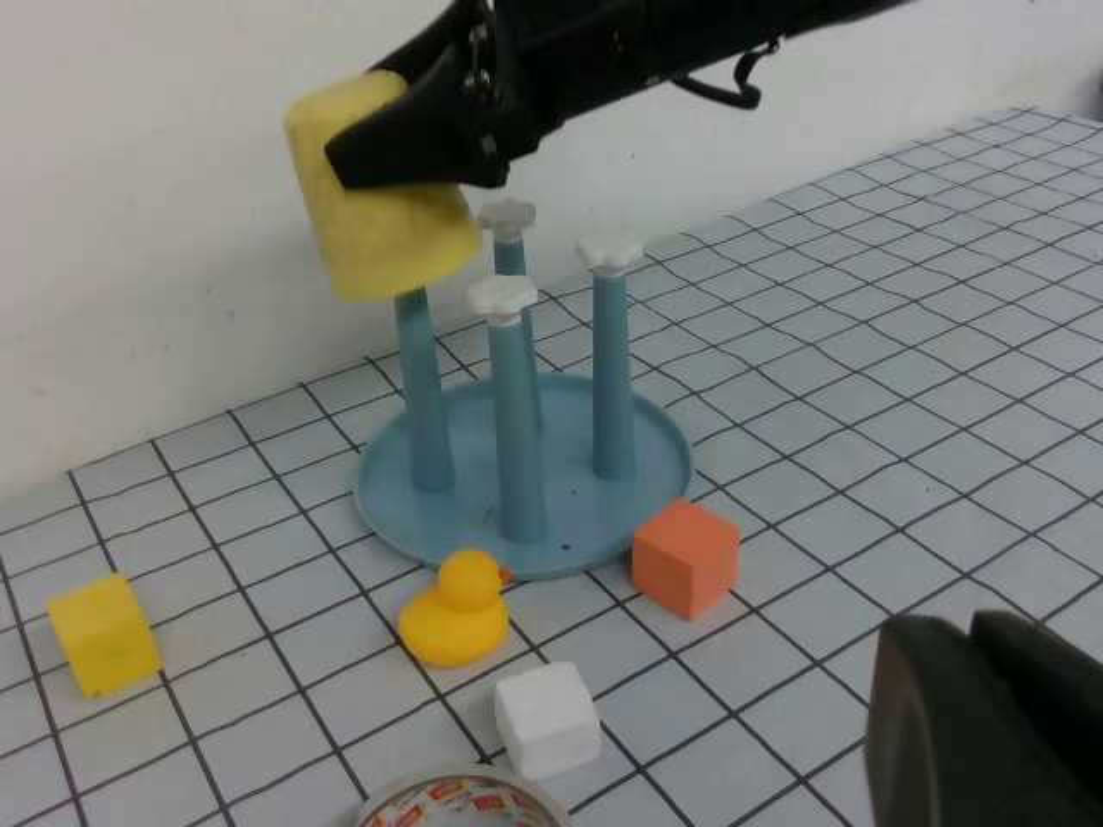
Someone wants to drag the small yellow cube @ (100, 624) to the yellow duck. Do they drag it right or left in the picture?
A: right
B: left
A
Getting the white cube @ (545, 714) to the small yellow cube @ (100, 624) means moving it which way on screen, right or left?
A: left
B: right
A
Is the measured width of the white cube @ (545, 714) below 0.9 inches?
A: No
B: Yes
A
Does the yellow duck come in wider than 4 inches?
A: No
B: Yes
A
